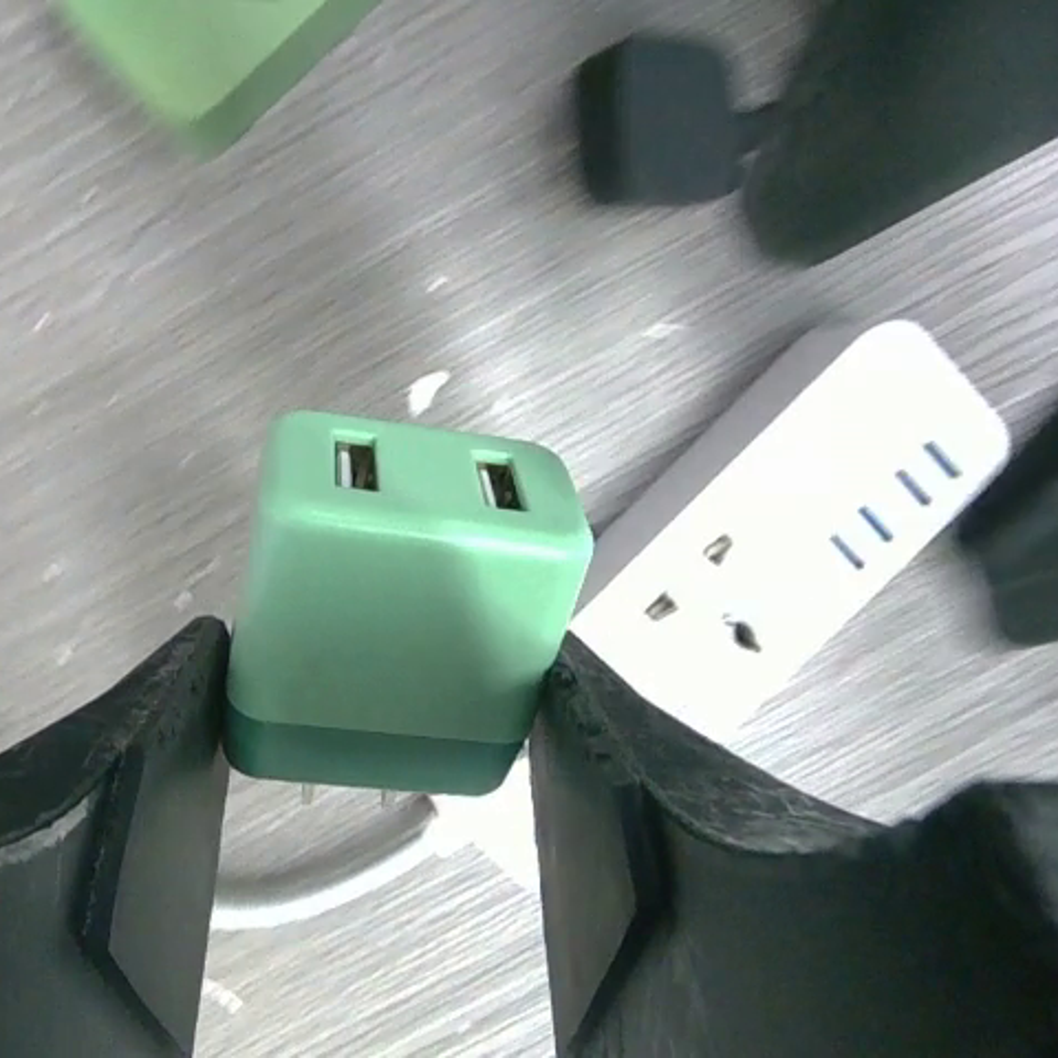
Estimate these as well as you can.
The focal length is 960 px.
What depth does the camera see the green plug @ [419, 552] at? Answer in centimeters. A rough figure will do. 11
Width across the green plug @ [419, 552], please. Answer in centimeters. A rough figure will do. 4
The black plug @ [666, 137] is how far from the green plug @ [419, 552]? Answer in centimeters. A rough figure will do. 14
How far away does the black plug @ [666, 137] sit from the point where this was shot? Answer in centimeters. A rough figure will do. 20
